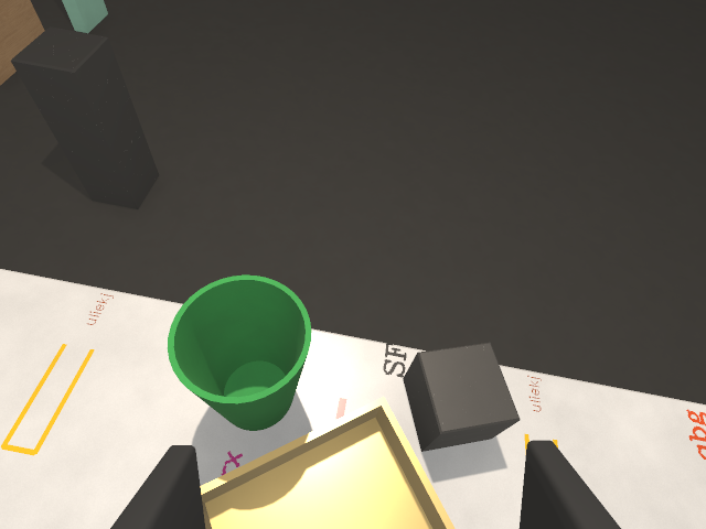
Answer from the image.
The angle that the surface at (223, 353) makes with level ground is 83°.
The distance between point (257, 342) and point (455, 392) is 127 mm.
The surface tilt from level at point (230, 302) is 83°.
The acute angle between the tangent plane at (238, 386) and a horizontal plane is 0°.
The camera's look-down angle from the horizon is 55°.
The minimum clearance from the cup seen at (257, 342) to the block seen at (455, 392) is 70 mm.
